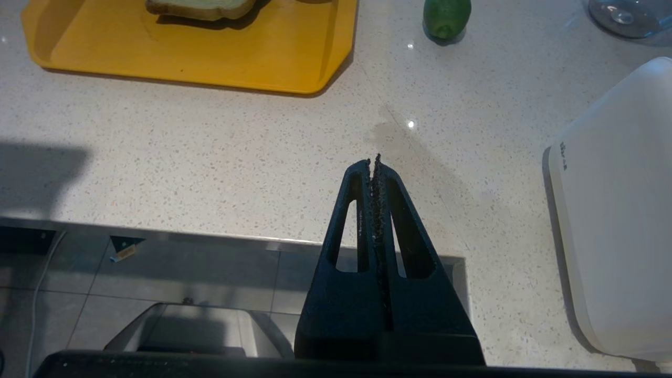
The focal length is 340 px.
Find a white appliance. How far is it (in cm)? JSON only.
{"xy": [610, 158], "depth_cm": 29.4}
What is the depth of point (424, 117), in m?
0.417
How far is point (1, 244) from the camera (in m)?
1.139
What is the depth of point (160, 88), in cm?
42.3
